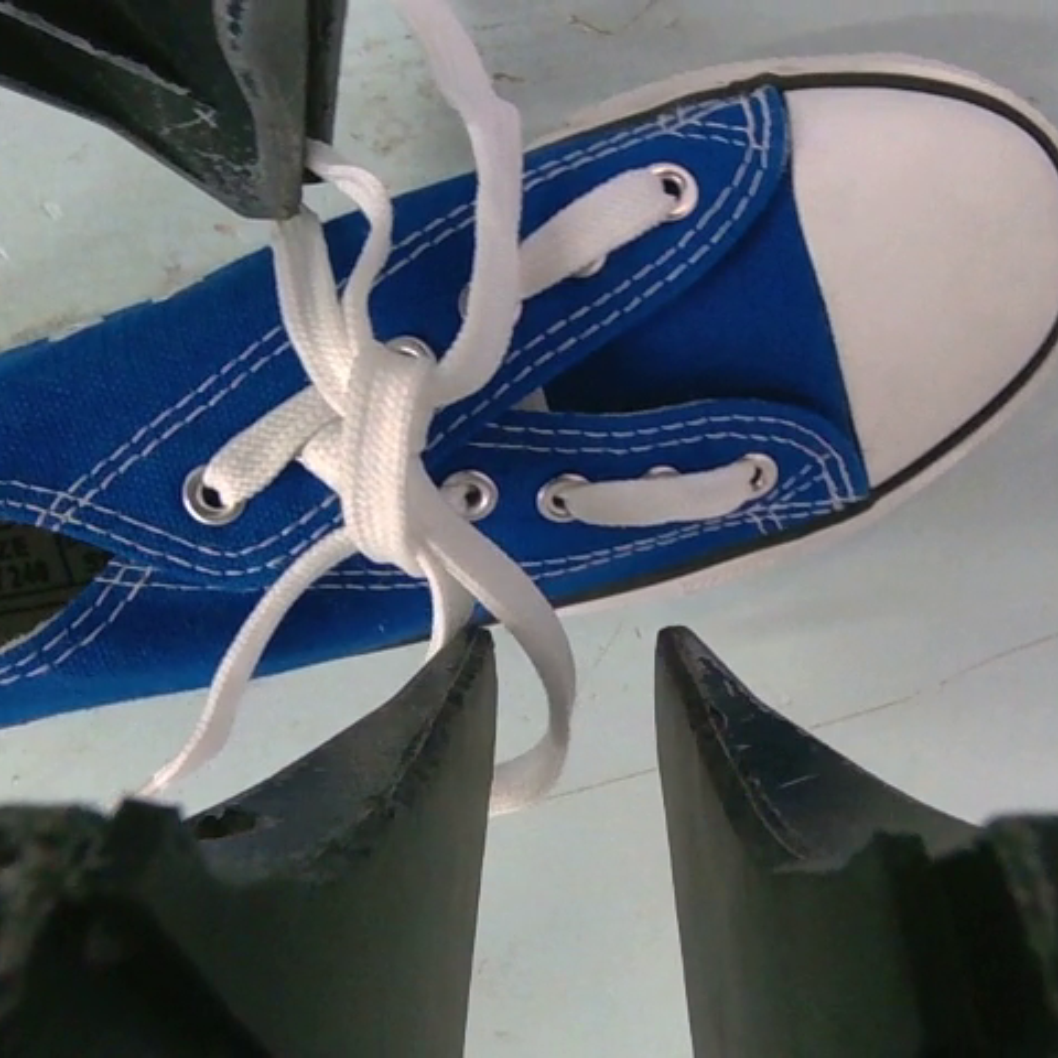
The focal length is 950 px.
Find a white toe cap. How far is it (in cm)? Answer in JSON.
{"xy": [940, 225], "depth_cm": 15.3}
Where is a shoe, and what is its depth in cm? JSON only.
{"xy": [556, 386], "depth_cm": 15.3}
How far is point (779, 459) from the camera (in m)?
0.164
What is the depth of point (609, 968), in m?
0.229
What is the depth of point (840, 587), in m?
0.211
